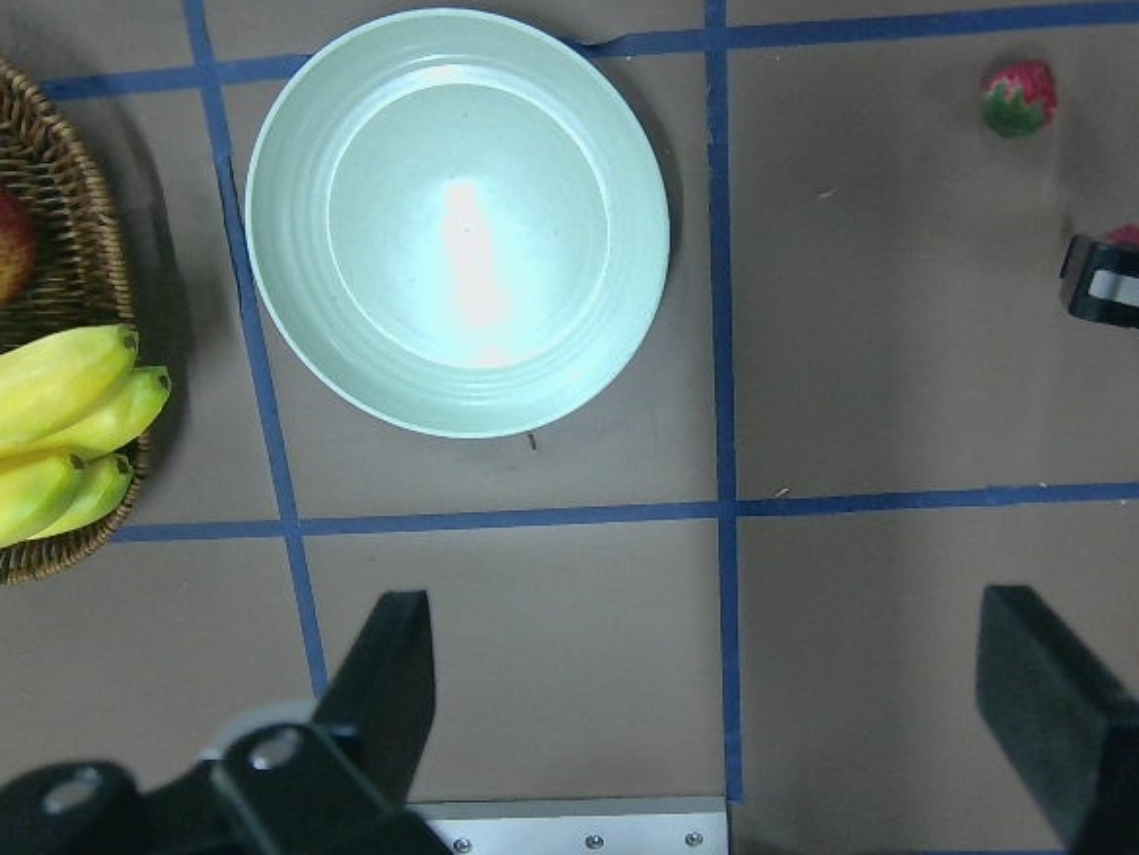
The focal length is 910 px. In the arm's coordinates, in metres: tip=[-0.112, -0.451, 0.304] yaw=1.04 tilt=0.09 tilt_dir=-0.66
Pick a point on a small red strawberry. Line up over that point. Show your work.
Small red strawberry: pixel (1019, 94)
Where the gripper would land: (681, 284)
Gap right in the image ~ 0.146 m
Gap up in the image ~ 0.086 m
Image right, in the arm's axes = (cos(yaw), sin(yaw)) = (cos(1.04), sin(1.04)) = (0.506, 0.862)
Image up, in the arm's axes = (-sin(yaw), cos(yaw)) = (-0.862, 0.506)
Move = gap right * image right + gap up * image up = 0.146 * (0.506, 0.862) + 0.086 * (-0.862, 0.506) = (0.000, 0.169) m
New position = tip + move = (-0.112, -0.451) + (0.000, 0.169) = (-0.112, -0.282) m
Distance to move = sqrt(0.000**2 + 0.169**2) = 0.169 m
Lined up already (within 0.02 m)? 0.169 >= 0.02, so no
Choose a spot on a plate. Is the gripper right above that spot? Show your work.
Plate: pixel (460, 226)
Where the gripper would land: (681, 284)
Gap right in the image ~ -0.106 m
Gap up in the image ~ 0.031 m
Image right, in the arm's axes = (cos(yaw), sin(yaw)) = (cos(1.04), sin(1.04)) = (0.506, 0.862)
Image up, in the arm's axes = (-sin(yaw), cos(yaw)) = (-0.862, 0.506)
Move = gap right * image right + gap up * image up = -0.106 * (0.506, 0.862) + 0.031 * (-0.862, 0.506) = (-0.080, -0.076) m
New position = tip + move = (-0.112, -0.451) + (-0.080, -0.076) = (-0.192, -0.527) m
Distance to move = sqrt((-0.080)**2 + (-0.076)**2) = 0.110 m
Lined up (within 0.02 m)? 0.110 >= 0.02, so no
